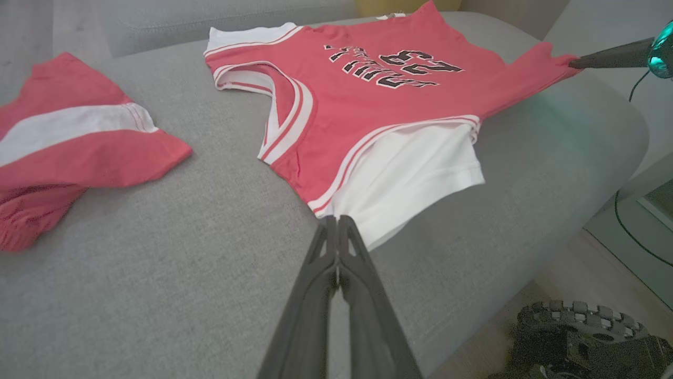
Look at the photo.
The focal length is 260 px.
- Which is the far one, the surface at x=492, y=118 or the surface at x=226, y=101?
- the surface at x=492, y=118
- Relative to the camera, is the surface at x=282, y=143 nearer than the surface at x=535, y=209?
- yep
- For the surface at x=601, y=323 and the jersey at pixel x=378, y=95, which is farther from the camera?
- the surface at x=601, y=323
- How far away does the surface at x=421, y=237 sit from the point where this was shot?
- 23.2 cm
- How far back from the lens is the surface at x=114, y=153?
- 19.6 cm
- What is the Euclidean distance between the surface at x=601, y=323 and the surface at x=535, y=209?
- 27.1 cm
